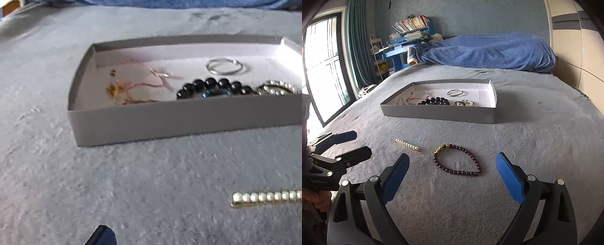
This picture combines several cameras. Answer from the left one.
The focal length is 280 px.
The camera sees the point at (299, 217) at a depth of 15.1 centimetres.
The pearl bar clip near (272, 198) is at a depth of 16.4 centimetres.
Depth comparison of the shallow grey tray near (212, 125) and the point at (277, 1): the farther is the point at (277, 1).
The depth offset of the point at (109, 67) relative to the point at (63, 169) is 16.7 centimetres.
The distance of the point at (109, 67) from the pearl bar clip near (272, 198) is about 28.6 centimetres.
The camera is separated from the point at (18, 11) by 78.9 centimetres.
Taking the point at (161, 221) as the reference, the point at (102, 180) is farther away by 3.5 centimetres.
